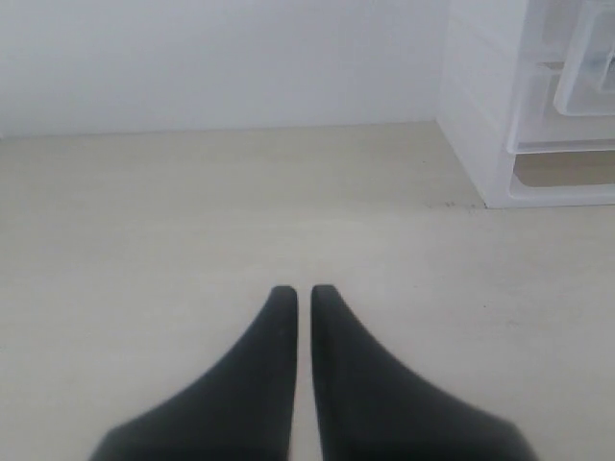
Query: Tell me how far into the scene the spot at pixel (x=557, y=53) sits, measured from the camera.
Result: Maybe 390 millimeters.
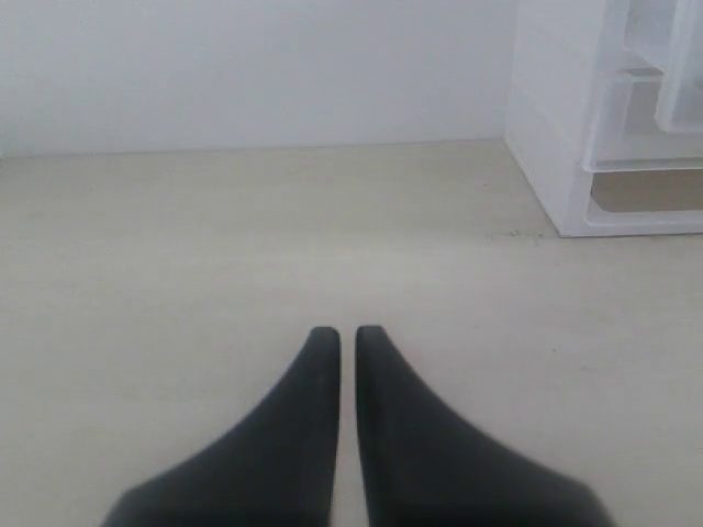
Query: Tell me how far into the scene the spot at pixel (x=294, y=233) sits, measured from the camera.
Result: Maybe 508 millimeters.
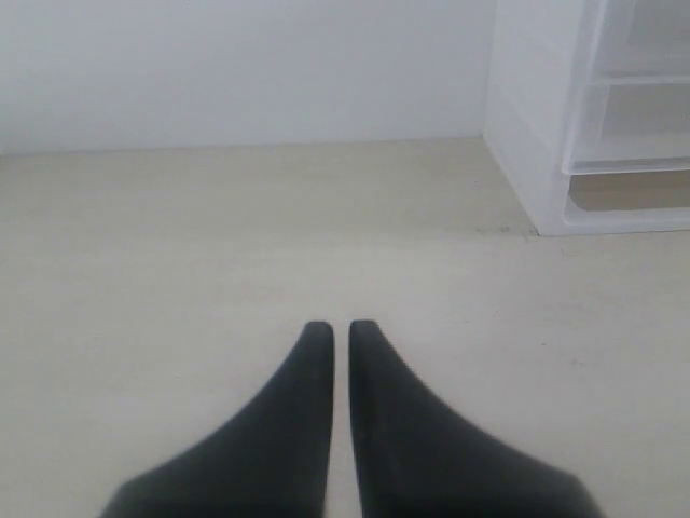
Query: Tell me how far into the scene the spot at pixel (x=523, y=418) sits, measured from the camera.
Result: Maybe 318 millimeters.
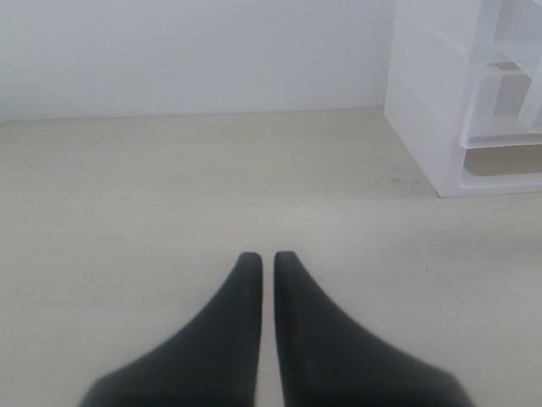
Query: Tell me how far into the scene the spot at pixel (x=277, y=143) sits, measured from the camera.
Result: Maybe 582 millimeters.
